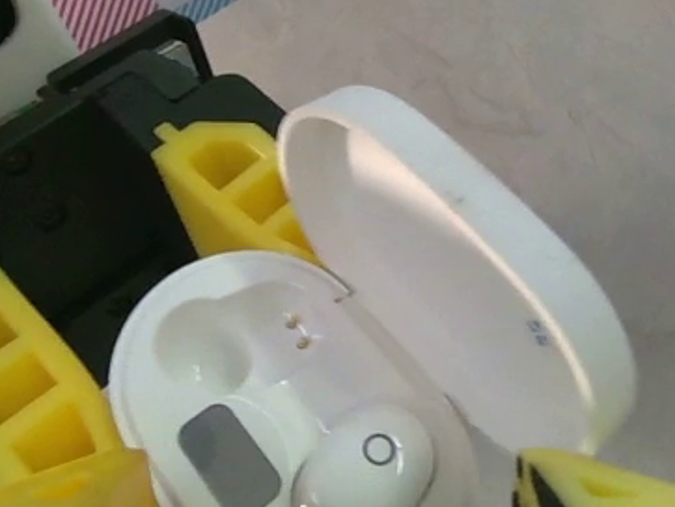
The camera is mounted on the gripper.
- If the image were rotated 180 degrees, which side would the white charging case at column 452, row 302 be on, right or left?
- Left
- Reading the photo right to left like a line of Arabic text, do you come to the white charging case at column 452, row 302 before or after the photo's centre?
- Before
